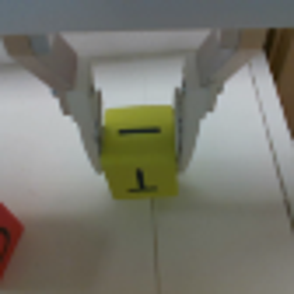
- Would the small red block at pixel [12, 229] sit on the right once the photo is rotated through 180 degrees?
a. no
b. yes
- b
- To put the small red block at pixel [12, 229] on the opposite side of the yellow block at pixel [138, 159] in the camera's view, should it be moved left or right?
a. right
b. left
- a
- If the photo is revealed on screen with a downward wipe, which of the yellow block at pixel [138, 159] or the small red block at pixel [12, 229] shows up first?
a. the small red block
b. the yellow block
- b
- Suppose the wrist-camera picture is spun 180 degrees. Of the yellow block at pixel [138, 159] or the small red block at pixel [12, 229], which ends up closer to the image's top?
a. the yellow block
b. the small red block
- b
